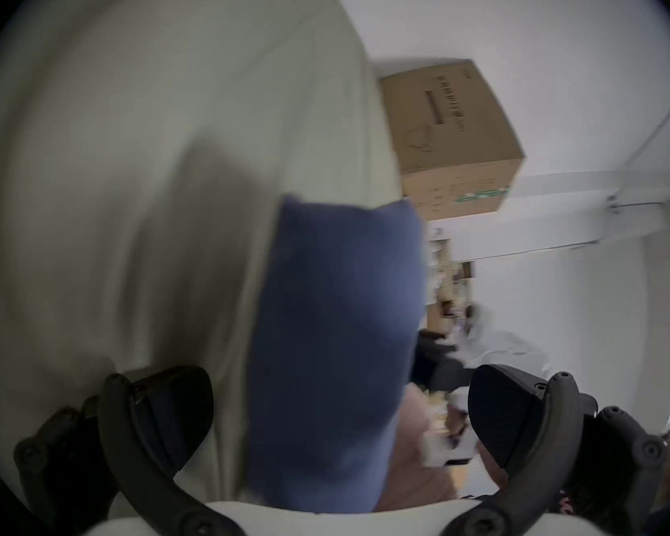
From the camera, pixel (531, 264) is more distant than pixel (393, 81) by 167.1 centimeters.
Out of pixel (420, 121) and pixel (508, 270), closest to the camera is pixel (420, 121).
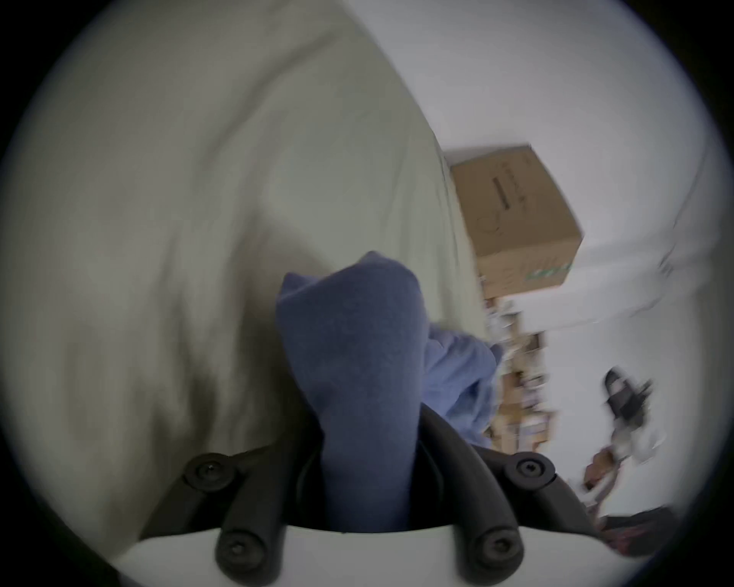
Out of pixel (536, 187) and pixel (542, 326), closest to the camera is pixel (536, 187).
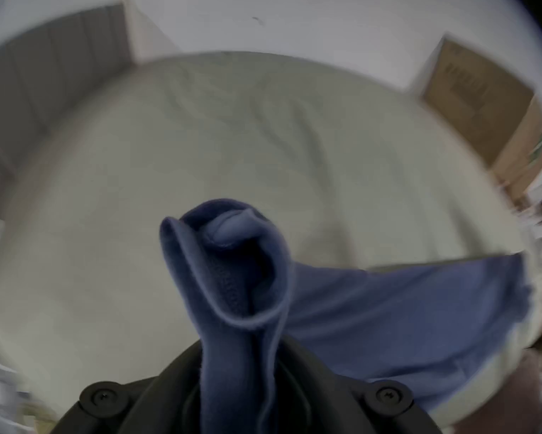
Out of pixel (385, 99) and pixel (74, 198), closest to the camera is pixel (74, 198).
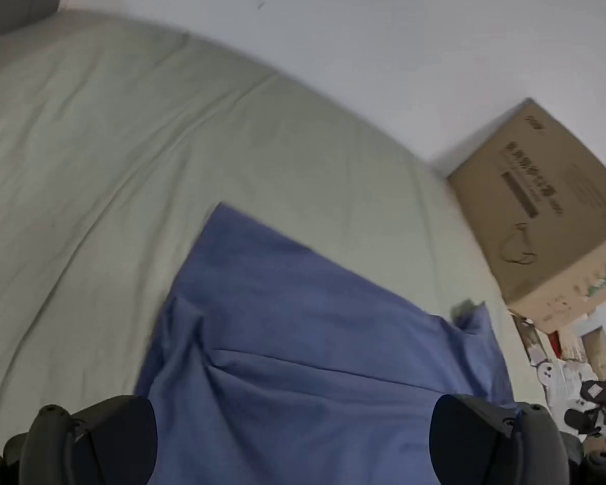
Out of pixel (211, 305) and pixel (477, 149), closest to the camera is pixel (211, 305).
